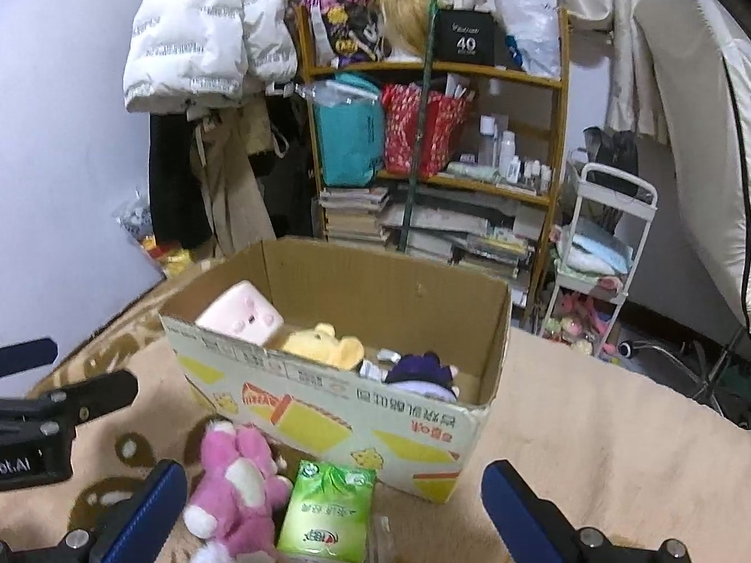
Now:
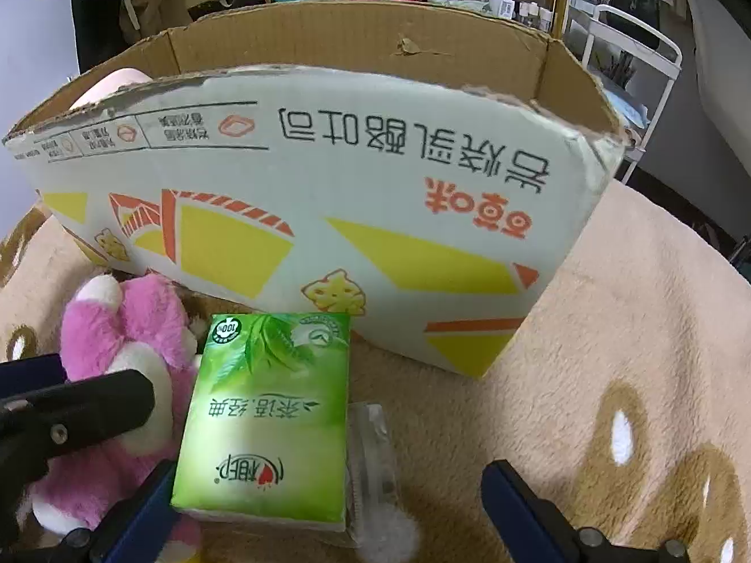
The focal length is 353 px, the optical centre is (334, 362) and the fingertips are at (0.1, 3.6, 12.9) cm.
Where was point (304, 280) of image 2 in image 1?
[352, 450]
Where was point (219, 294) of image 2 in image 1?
[297, 446]
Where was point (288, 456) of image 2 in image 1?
[340, 532]
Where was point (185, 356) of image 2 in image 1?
[270, 471]
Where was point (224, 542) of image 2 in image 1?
out of view
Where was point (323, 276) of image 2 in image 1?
[363, 449]
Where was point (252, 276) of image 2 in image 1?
[323, 443]
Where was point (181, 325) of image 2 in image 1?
[268, 455]
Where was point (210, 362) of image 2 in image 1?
[301, 485]
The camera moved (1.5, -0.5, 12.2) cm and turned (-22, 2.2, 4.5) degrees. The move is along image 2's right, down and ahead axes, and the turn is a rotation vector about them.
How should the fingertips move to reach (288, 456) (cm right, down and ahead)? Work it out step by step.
Same point in image 1: (340, 532)
Lens distortion: too large to triangulate
Estimated depth ≈ 9.6 cm
Right of the camera = (x − centre x) × depth ÷ focal length = (288 − 334) × 9.6 ÷ 353 = -1.3 cm
Down from the camera = (y − centre y) × depth ÷ focal length = (456 − 362) × 9.6 ÷ 353 = 2.6 cm
From the fingertips = (right, down, depth) − fingertips = (-1.3, 2.6, 9.6) − (0.1, 3.6, 12.9) = (-1.4, -1.0, -3.3) cm
Would the fingertips close on that exact spot? no
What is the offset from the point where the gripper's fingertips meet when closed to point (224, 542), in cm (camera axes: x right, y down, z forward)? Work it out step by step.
Same point in image 1: out of view, so can't triangulate
Estimated depth ≈ 12.7 cm
Right of the camera ≈ -4.5 cm
Down from the camera ≈ 7.4 cm
From the fingertips = (right, down, depth) − fingertips = (-4.5, 7.4, 12.7) − (0.1, 3.6, 12.9) = (-4.6, 3.8, -0.2) cm
Would the fingertips close on that exact spot? no
